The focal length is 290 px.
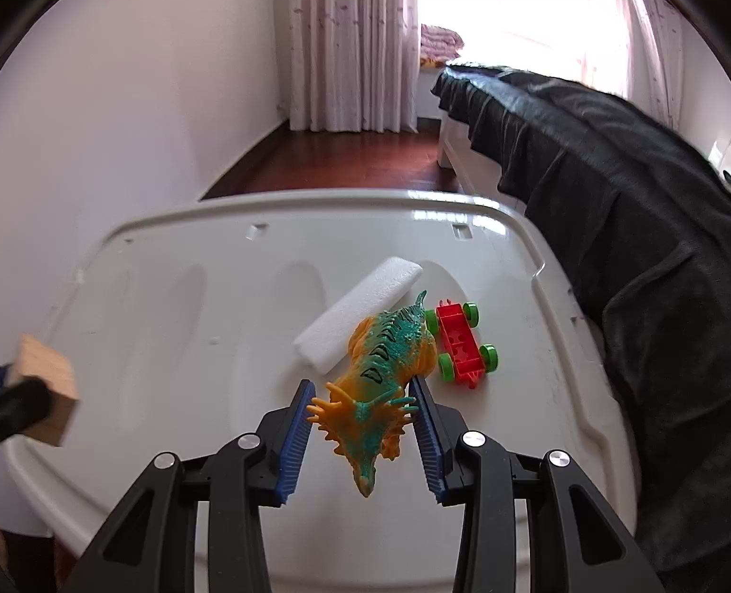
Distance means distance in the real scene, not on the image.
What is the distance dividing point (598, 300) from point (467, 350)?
0.191 meters

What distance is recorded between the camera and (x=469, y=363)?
0.596 feet

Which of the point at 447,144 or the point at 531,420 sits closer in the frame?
the point at 531,420

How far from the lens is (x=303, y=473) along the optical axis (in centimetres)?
14.8

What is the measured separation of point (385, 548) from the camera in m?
0.116

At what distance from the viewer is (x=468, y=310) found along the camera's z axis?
0.207 meters

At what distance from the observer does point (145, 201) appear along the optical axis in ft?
2.120

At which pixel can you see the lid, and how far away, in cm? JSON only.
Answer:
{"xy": [169, 318], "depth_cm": 22.9}

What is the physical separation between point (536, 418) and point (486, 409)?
40 millimetres

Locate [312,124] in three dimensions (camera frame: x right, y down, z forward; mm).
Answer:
(-340, -1124, 1644)

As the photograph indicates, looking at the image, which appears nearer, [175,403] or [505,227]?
[175,403]

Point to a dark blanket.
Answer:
(621, 222)

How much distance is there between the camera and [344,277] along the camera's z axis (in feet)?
0.848

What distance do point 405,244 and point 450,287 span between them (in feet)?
0.221

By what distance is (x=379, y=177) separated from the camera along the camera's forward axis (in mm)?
1207

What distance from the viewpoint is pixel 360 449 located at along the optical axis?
91 mm

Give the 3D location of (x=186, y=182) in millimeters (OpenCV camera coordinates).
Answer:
(-629, -417, 841)

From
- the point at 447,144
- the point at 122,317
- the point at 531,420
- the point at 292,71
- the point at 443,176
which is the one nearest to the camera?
the point at 531,420

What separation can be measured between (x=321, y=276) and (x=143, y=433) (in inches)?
8.05
